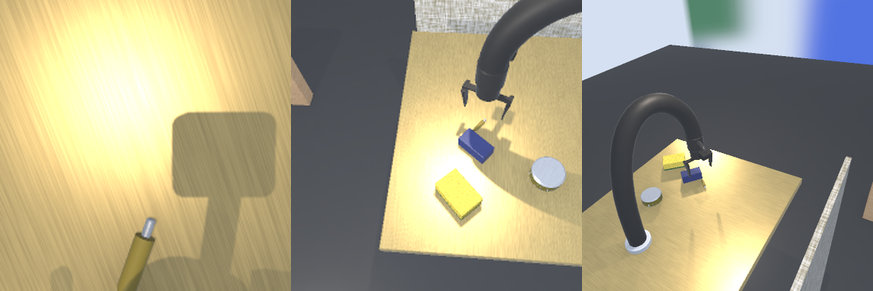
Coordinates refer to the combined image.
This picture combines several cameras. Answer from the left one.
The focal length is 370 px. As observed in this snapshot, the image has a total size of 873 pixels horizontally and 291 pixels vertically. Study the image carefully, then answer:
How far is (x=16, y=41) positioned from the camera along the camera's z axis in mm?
208

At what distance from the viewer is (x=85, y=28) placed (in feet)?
0.68

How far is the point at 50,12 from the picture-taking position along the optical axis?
0.21m

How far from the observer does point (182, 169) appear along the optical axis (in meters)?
0.21

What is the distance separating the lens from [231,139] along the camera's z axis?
0.21 metres
